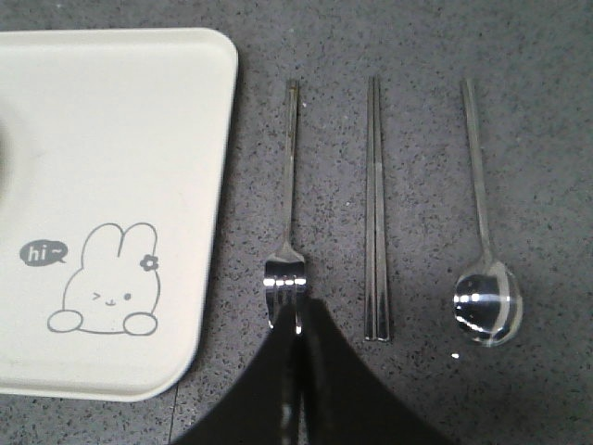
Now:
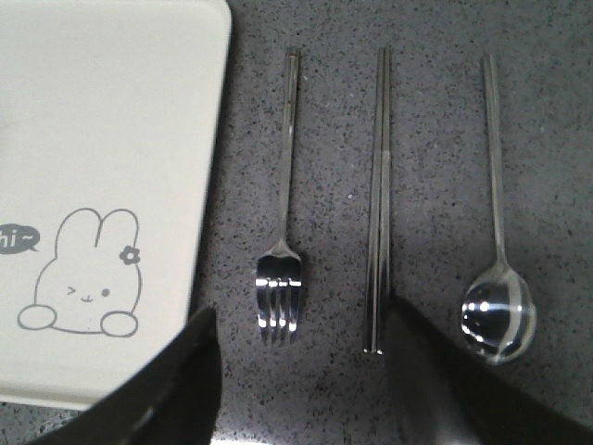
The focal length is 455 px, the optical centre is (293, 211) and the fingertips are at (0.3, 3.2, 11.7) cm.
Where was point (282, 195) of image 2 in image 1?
[286, 205]
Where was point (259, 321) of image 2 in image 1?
[268, 316]
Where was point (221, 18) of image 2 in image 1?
[229, 57]
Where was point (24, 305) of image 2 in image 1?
[53, 310]
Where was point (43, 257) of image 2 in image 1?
[70, 267]
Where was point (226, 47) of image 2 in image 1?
[233, 81]
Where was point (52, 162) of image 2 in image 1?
[78, 185]
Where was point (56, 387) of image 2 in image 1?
[84, 381]
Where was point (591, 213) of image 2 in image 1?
[568, 210]
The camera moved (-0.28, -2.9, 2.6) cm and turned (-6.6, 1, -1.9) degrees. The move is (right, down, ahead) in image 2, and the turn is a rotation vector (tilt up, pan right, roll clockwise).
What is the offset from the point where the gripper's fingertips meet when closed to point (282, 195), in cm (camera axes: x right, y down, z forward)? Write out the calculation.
In image 1: (286, 205)
Lens distortion: small
With the camera's turn undone = (286, 205) rotated by (6.6, -1, 1.9) degrees = (279, 152)
Parallax in y = 152 - 195 = -43 px
Pixels from centre = 152 - 211 = -59 px
Depth = (focal length · move down - pixels from centre · move ahead) / parallax = (455 · (-2.9) - (-59) · 2.6) / (-43) = (-1319.5 - (-153.4)) / (-43) = -1166.1 / (-43) = 27.1 cm
Right of the camera = (x - centre x) · depth / focal length = (282 - 293) · 27.1 / 455 = -0.7 cm
Down from the camera = (y - centre y) · depth / focal length = (195 - 211) · 27.1 / 455 = -1.0 cm
From the fingertips = (right, down, depth) - fingertips = (-0.7, -1.0, 27.1) - (0.3, 3.2, 11.7) = (-1.0, -4.2, 15.4) cm
If I closed now, would that point be between the fingertips? no
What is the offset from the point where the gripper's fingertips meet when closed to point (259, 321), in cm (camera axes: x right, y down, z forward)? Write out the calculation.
In image 1: (268, 316)
Lens distortion: small
With the camera's turn undone = (268, 316) rotated by (6.6, -1, 1.9) degrees = (258, 261)
Parallax in y = 261 - 321 = -60 px
Pixels from centre = 261 - 211 = 50 px
Depth = (focal length · move down - pixels from centre · move ahead) / parallax = (455 · (-2.9) - 50 · 2.6) / (-60) = (-1319.5 - 130) / (-60) = -1449.5 / (-60) = 24.2 cm
Right of the camera = (x - centre x) · depth / focal length = (259 - 293) · 24.2 / 455 = -1.8 cm
Down from the camera = (y - centre y) · depth / focal length = (321 - 211) · 24.2 / 455 = 5.9 cm
From the fingertips = (right, down, depth) - fingertips = (-1.8, 5.9, 24.2) - (0.3, 3.2, 11.7) = (-2.1, 2.7, 12.5) cm
If I closed now, would that point be between the fingertips? no
